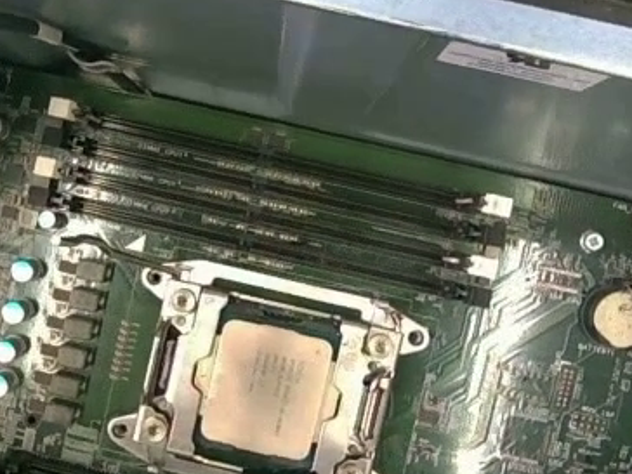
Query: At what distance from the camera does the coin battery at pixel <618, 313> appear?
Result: From the look of it, the coin battery at pixel <618, 313> is 24.9 cm from the camera.
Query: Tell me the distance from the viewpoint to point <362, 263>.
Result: Point <362, 263> has a depth from the camera of 24.6 cm.
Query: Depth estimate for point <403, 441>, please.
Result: From the lens, point <403, 441> is about 24.9 cm away.
